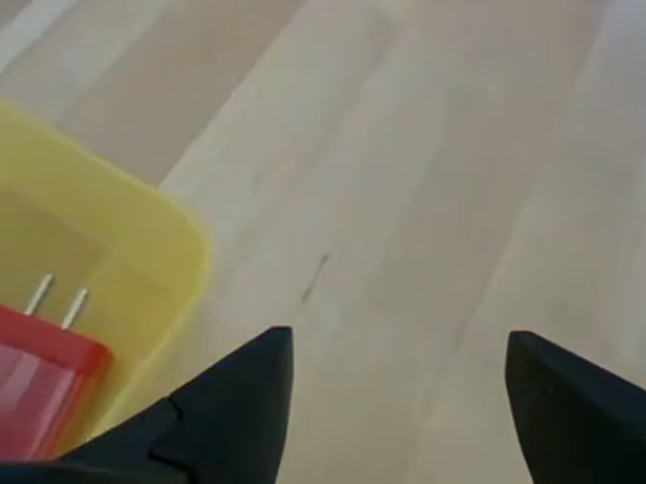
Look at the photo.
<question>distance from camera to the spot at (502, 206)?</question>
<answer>0.261 meters.</answer>
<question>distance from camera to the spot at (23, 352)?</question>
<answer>0.176 meters.</answer>
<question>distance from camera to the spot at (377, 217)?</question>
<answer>0.247 meters.</answer>
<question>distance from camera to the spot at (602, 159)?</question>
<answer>0.283 meters.</answer>
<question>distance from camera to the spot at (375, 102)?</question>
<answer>0.268 meters.</answer>
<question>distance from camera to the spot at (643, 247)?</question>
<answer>0.269 meters.</answer>
